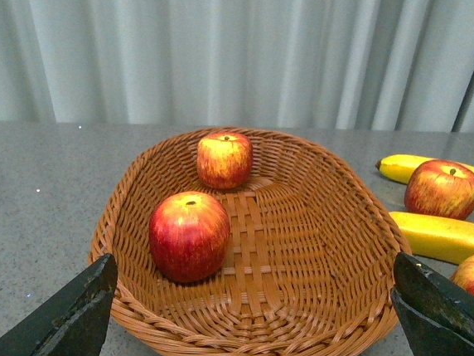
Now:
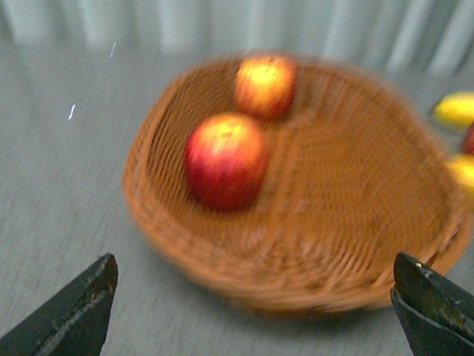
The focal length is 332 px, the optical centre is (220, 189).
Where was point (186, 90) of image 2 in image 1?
[149, 165]
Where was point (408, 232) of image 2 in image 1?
[365, 287]
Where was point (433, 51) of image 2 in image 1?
[373, 113]
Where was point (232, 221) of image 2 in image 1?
[200, 291]
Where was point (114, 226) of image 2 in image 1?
hidden
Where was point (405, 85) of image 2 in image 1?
[353, 144]
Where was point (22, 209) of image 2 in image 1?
out of view
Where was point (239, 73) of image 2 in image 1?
[198, 146]
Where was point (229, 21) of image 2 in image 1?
[190, 95]
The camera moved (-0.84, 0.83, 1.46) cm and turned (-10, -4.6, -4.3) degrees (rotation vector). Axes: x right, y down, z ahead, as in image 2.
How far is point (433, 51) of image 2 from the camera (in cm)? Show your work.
Same point in image 1: (373, 113)
Lens distortion: small
Without the rotation = (373, 113) rotated by (10, 4.6, 4.3) degrees = (425, 58)
Parallax in x = 425 - 433 = -8 px, too small to triangulate
Estimated depth ≈ 59.3 cm
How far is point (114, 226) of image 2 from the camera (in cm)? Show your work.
Same point in image 1: hidden, so can't triangulate
Estimated depth ≈ 28.1 cm
